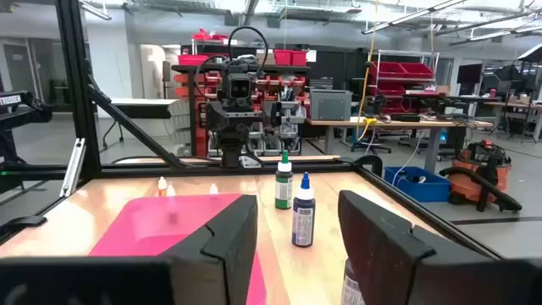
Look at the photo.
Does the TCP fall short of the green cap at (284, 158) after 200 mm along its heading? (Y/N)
Y
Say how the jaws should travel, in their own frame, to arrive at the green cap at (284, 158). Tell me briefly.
Shift 15 mm right, 146 mm down and 419 mm forward.
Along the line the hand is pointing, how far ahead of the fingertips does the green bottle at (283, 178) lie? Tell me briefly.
About 398 mm along the axis.
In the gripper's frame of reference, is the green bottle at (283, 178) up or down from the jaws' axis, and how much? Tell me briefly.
Move the gripper 181 mm down.
